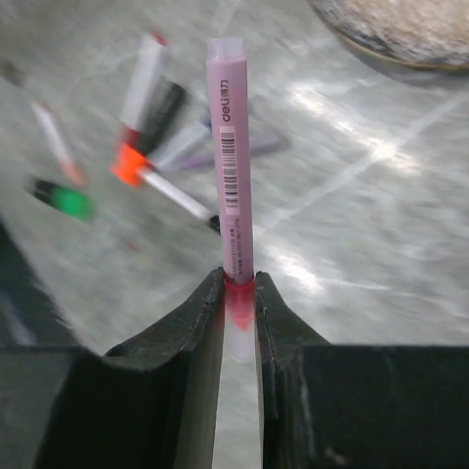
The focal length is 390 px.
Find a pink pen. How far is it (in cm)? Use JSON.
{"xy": [228, 90], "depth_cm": 10.7}
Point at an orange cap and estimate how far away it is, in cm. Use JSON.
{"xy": [132, 160], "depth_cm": 36.9}
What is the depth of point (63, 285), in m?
0.441
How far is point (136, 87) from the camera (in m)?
0.394
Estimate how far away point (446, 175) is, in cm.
24.6
